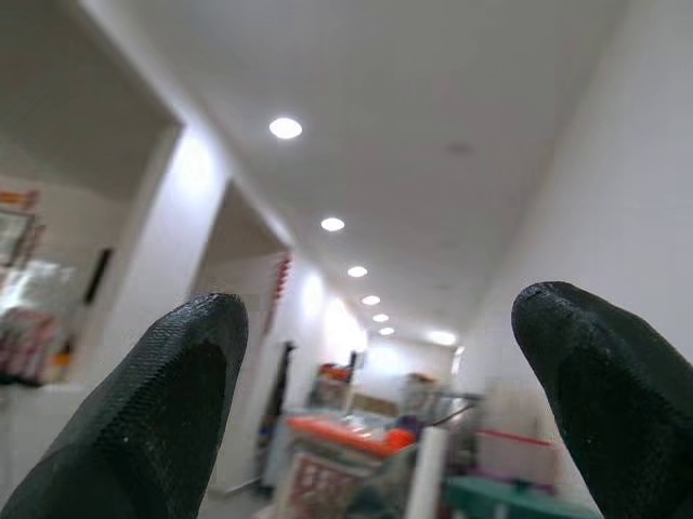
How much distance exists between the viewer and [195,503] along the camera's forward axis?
0.228 ft

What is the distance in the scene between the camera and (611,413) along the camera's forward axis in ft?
0.22

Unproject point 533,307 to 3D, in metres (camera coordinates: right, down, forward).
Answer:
(0.039, 0.011, 0.092)

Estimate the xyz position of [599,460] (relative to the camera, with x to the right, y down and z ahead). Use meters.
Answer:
(0.040, 0.033, 0.069)

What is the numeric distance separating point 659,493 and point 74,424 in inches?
3.17

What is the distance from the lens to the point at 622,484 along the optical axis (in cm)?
6.5

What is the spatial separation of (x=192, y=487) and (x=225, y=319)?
1.12 inches

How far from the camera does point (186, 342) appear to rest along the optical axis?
7.2 cm

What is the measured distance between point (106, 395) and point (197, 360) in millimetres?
14

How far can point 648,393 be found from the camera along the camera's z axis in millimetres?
61

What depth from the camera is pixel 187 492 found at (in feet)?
0.22

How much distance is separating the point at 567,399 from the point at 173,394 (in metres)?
0.07

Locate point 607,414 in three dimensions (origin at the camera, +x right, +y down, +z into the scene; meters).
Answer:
(0.040, 0.025, 0.068)

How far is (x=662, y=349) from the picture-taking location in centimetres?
6.6

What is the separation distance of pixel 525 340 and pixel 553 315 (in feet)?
0.04

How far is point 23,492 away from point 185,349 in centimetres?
2.5

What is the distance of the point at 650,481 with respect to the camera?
0.202ft

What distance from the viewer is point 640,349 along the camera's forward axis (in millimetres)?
66
